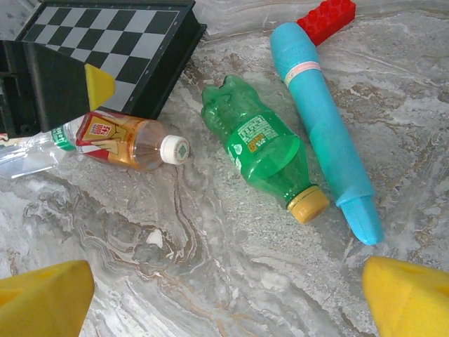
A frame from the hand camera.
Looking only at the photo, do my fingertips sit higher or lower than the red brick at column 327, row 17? The fingertips are lower in the photo.
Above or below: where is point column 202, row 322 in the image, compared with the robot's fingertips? In the image, point column 202, row 322 is below the robot's fingertips.
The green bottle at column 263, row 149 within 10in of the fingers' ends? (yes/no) yes
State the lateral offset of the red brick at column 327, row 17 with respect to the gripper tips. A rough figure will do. 4in to the right.
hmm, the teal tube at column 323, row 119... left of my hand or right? Right!
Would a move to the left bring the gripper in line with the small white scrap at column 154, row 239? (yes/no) yes
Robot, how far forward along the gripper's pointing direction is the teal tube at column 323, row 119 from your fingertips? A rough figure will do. Close to 7in.
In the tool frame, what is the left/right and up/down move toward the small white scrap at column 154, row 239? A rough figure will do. Go 3in to the left and 5in down.
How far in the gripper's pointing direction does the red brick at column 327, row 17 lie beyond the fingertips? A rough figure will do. Around 11in to go.
